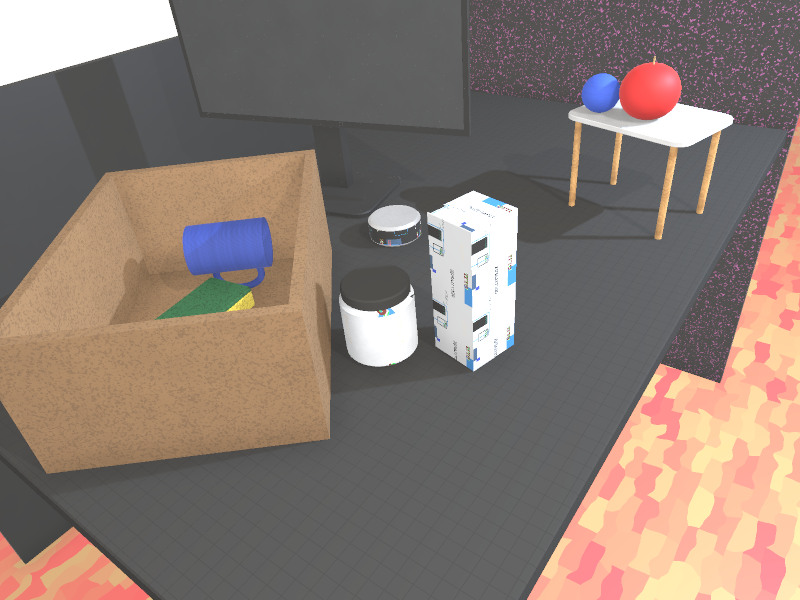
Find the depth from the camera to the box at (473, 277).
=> It's about 64.6 cm away.
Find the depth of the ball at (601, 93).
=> It's about 90.7 cm away.
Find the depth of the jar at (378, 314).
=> It's about 69.2 cm away.
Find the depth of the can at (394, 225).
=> It's about 95.9 cm away.
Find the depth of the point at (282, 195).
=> It's about 90.6 cm away.
